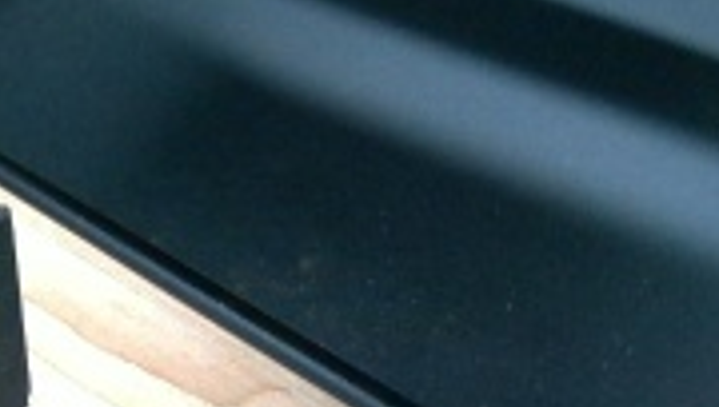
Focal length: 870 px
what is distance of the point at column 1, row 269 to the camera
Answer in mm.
About 89 mm
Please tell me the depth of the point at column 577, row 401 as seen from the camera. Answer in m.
About 0.188 m
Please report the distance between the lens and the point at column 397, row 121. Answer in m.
About 0.232 m
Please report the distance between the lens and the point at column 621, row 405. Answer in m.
About 0.186 m
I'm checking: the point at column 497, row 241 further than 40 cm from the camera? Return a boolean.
False
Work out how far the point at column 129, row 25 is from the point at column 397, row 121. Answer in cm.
About 9.4 cm
